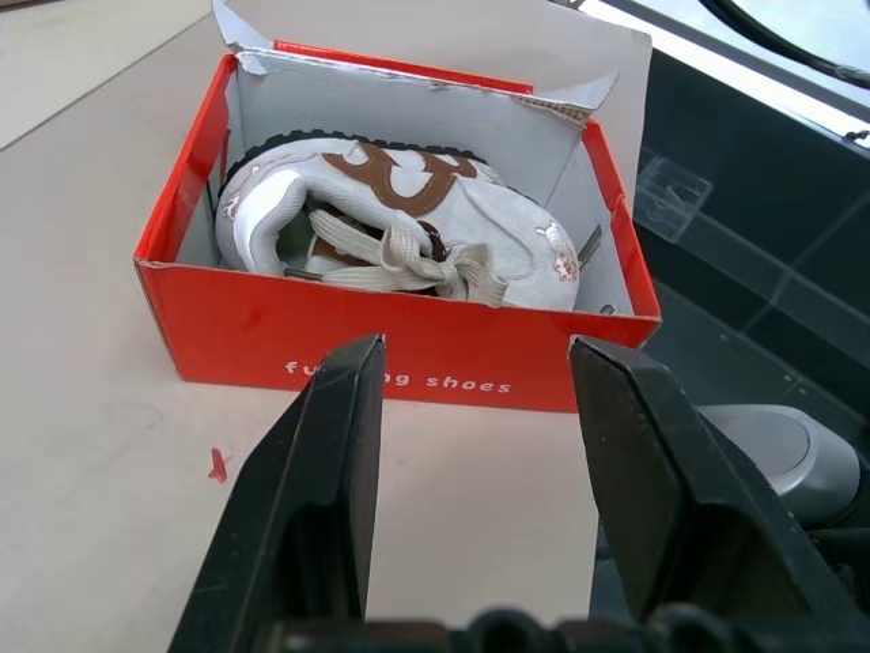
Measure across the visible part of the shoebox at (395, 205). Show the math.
Real span ~ 19.9 cm
Edge pixels: (157, 205), (628, 205)
Span in pixels = 628 - 157 = 471 px
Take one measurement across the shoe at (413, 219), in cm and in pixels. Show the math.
Real span ~ 15.9 cm
Edge pixels: (220, 194), (570, 241)
Span in pixels = sqrt((570 - 220)**2 + (241 - 194)**2) = 353 px
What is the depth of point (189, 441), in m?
0.22
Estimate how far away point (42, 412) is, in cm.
22.0
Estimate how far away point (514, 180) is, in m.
0.32
